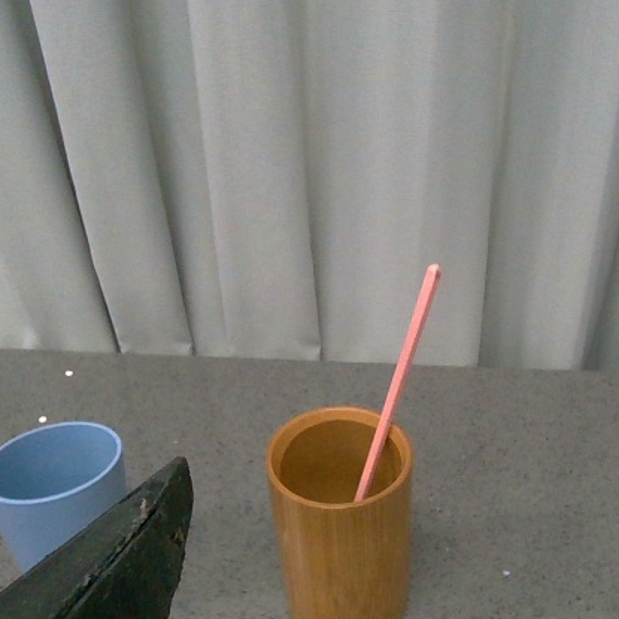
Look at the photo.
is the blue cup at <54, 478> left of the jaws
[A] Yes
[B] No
[A]
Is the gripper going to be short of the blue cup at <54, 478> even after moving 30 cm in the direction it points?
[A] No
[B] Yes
[A]
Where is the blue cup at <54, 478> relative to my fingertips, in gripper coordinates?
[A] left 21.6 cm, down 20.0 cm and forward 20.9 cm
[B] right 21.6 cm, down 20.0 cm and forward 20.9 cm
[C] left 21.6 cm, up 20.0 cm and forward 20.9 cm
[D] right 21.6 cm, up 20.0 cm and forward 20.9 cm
[A]
